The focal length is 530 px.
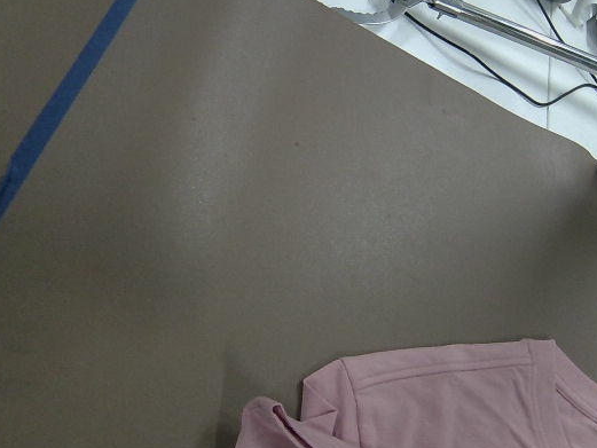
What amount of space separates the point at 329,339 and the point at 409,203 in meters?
0.11

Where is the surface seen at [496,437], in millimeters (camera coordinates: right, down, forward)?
(112, 121, 301)

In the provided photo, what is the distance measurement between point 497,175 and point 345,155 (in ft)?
0.40

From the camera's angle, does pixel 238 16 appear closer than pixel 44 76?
No

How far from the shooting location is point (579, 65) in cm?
60.8

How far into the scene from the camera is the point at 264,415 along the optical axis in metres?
0.23

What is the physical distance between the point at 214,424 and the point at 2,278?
0.11 m

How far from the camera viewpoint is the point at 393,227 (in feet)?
1.06

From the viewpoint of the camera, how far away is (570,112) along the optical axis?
61.3 cm

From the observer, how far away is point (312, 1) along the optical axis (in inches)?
14.22

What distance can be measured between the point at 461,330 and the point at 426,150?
0.12 m

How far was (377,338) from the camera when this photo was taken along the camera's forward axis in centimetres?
29.3

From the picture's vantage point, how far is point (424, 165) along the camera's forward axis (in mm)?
351

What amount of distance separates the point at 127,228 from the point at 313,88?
0.15 meters

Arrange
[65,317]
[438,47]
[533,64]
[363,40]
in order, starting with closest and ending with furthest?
[65,317] < [363,40] < [438,47] < [533,64]

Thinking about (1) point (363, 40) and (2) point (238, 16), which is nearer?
(2) point (238, 16)

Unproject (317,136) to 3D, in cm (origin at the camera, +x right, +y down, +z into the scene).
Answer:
(1.2, -5.3, 32.4)

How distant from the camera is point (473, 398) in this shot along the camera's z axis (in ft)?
1.00

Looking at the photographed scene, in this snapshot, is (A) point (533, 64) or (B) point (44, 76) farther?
(A) point (533, 64)

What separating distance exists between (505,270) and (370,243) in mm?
102

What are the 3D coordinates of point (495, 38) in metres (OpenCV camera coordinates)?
(0.229, -0.216, 0.604)

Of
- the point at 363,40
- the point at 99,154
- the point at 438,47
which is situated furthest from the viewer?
the point at 438,47

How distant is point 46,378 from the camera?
226 millimetres
